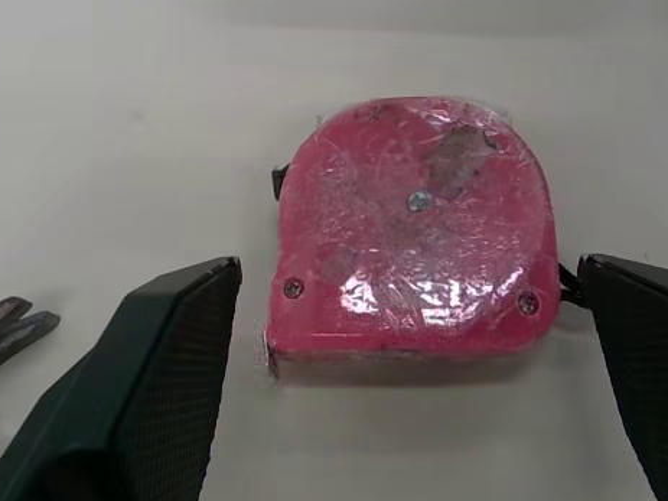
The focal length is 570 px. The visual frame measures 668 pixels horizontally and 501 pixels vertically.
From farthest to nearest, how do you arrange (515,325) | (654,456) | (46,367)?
(46,367) > (515,325) > (654,456)

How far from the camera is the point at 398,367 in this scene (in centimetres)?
11.6

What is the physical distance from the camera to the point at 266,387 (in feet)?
0.384

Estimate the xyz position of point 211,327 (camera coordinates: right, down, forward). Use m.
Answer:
(-0.020, 0.012, 0.093)

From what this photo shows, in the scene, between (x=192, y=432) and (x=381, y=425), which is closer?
(x=192, y=432)

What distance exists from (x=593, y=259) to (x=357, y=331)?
0.045 metres

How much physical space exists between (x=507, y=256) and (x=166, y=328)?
2.47 inches

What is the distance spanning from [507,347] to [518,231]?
22mm

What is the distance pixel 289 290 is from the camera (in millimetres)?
108

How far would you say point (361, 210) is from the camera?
0.111m

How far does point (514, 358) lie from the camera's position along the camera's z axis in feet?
0.373

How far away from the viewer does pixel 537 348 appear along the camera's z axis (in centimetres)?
11.4

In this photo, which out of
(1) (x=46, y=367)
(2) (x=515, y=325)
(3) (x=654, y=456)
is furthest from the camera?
(1) (x=46, y=367)

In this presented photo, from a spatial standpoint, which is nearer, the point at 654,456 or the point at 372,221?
the point at 654,456

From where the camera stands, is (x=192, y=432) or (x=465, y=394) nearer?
(x=192, y=432)

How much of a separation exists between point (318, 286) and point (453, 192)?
0.107 ft

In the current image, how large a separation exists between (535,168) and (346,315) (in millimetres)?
48

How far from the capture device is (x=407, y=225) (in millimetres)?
109

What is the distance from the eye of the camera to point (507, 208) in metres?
0.109

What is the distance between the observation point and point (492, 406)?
11.0cm

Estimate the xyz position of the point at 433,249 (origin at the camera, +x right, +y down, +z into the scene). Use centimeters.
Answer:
(1.9, 0.0, 10.6)

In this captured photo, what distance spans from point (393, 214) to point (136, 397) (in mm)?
62

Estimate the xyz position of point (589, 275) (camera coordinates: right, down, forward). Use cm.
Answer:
(4.7, 0.5, 10.1)
